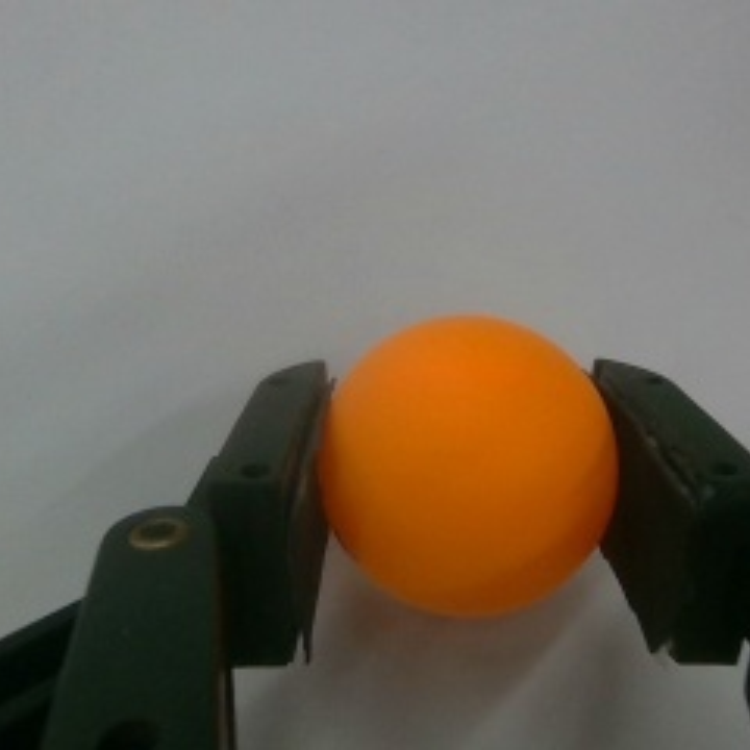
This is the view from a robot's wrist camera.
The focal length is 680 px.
1. I'd like to know the width of the orange ball. Use millimeters. A rough figure will do.
33 mm.
2. The orange ball is how far from the camera (millimeters)? A rough figure will do.
67 mm.
